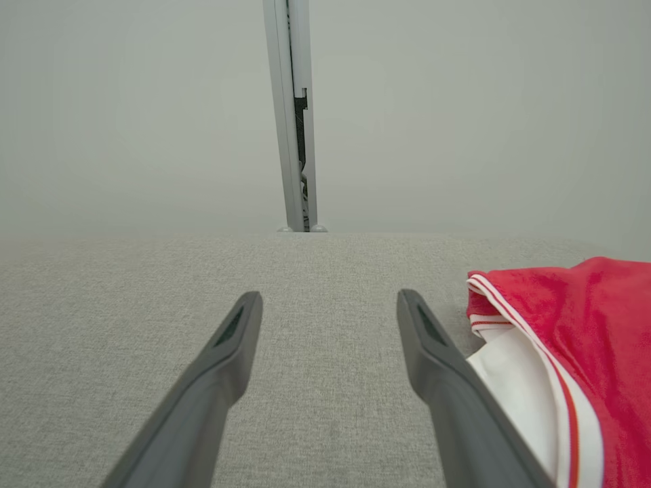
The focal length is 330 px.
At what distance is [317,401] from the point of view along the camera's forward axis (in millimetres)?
198

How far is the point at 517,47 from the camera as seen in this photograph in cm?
45.5

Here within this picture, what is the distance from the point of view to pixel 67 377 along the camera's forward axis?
0.215m

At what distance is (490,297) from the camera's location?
203 mm

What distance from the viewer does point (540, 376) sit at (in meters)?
0.172

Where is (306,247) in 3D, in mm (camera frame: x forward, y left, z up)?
(372, 22, -4)

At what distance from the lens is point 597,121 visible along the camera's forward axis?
0.505m

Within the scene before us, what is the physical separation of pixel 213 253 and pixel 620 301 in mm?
336

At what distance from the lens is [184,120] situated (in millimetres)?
529

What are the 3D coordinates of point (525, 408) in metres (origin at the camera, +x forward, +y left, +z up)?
(0.166, -0.101, -0.083)

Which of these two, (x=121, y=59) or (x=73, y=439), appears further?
(x=121, y=59)

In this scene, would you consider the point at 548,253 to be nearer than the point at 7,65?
Yes

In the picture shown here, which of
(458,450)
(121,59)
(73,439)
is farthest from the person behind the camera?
(121,59)

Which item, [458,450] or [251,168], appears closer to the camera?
[458,450]

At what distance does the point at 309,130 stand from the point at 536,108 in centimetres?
35.2

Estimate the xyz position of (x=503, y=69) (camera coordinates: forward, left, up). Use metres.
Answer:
(0.476, -0.258, 0.254)

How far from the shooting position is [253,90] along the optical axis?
0.501m

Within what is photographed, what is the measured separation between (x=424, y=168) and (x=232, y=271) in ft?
1.287

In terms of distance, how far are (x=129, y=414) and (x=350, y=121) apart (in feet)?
1.574

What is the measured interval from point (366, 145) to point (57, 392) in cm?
49.6

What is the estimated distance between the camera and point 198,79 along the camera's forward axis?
49.3cm

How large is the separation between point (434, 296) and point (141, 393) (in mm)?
229

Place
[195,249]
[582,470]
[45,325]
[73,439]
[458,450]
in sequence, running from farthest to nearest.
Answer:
[195,249], [45,325], [73,439], [582,470], [458,450]
